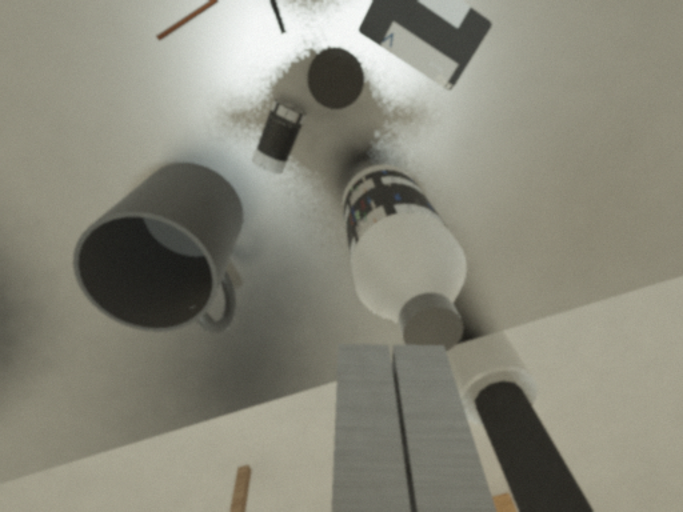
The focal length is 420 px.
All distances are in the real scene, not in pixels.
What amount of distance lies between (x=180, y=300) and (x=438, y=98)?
253 millimetres

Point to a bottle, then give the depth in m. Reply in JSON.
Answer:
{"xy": [403, 256], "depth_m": 0.229}

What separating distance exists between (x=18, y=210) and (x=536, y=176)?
44.5cm

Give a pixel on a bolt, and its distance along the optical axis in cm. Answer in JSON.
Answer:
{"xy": [278, 16], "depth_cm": 29.2}

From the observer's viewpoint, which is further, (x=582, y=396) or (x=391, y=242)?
(x=582, y=396)

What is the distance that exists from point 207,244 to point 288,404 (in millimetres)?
1505

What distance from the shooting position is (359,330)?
1.412 ft

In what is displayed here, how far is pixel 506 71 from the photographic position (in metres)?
0.32

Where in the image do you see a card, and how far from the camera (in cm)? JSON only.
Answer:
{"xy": [427, 35], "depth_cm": 30.8}

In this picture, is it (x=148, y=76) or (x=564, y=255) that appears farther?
(x=564, y=255)

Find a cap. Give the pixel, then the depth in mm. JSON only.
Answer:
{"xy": [335, 78], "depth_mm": 304}

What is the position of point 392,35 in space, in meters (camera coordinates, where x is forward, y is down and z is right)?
(0.307, -0.162, 0.038)

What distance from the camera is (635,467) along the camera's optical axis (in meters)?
1.95

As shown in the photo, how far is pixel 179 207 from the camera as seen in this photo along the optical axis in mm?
266

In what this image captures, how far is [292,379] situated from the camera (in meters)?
0.46

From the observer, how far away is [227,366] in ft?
1.45

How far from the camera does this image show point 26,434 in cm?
47.2

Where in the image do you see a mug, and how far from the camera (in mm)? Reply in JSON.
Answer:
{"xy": [160, 258], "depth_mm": 355}

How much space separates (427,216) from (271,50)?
0.17m

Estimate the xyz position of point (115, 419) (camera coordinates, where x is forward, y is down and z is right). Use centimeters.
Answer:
(46.9, 18.4, -25.5)

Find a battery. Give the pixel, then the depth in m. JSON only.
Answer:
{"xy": [278, 136], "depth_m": 0.311}

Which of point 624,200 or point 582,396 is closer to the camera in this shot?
point 624,200

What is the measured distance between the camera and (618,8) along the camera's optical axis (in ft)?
1.01
